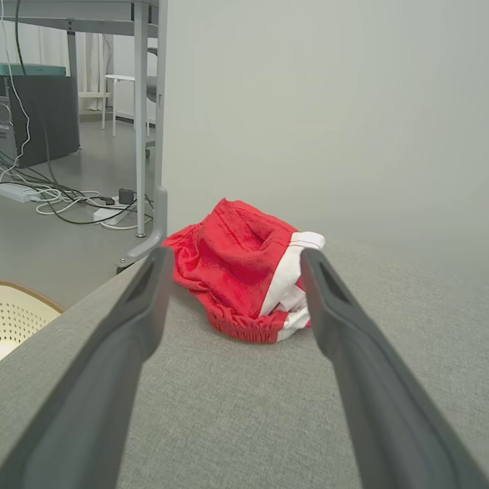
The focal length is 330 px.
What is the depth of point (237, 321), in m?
0.283
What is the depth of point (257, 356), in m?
0.284
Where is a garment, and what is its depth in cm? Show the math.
Location: (248, 278)
Endpoints: (217, 330), (266, 214)
Size in pixels = √((266 - 217)² + (330 - 214)²) = 126 px
True size ≈ 12.1 cm
Depth = focal length · true size / size in pixels = 330 · 12.1 / 126 = 31.7 cm
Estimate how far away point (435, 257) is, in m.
0.766
